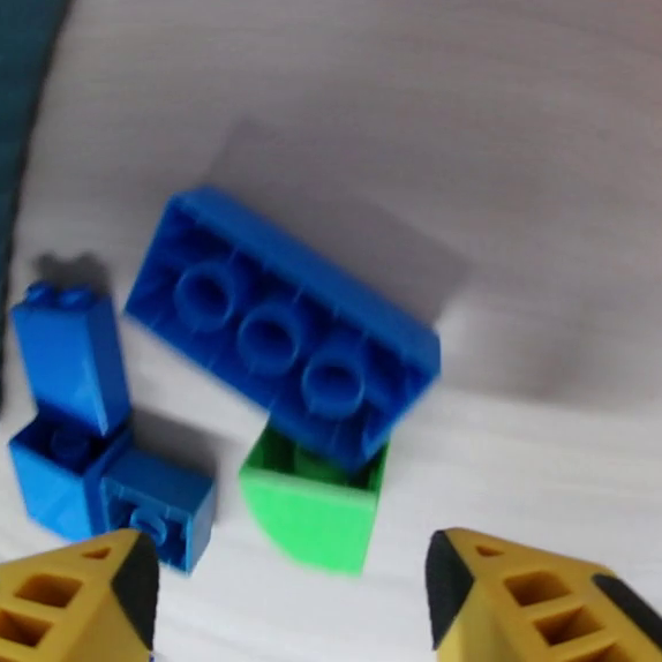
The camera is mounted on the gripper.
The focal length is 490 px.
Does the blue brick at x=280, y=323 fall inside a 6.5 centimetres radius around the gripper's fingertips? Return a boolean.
True
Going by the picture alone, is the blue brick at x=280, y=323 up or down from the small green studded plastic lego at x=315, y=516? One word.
up
